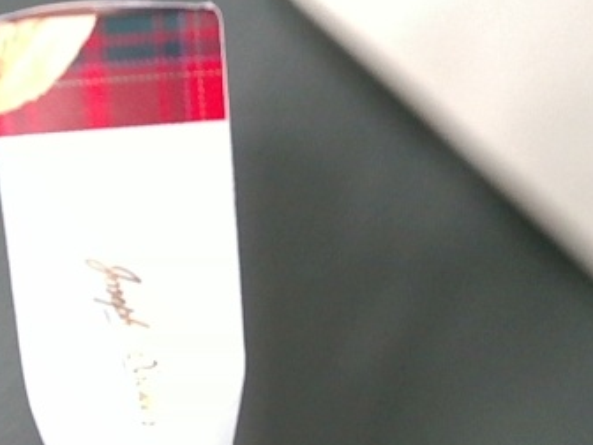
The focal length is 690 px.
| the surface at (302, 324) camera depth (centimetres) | 29.1 |
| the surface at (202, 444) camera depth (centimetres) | 10.9 |
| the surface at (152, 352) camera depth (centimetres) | 10.8 |
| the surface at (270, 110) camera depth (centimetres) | 29.3 |
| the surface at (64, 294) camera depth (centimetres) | 10.6 |
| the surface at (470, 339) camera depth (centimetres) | 30.1 |
